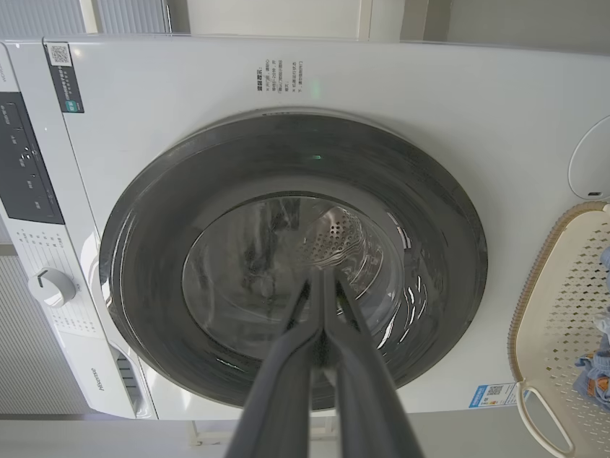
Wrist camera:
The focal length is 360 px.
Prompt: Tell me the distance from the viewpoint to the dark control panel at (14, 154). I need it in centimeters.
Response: 37.2 centimetres

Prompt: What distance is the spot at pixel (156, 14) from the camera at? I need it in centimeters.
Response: 112.9 centimetres

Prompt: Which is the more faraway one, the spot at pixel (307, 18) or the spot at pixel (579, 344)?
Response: The spot at pixel (307, 18)

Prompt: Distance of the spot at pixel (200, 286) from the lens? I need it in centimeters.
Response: 46.5 centimetres

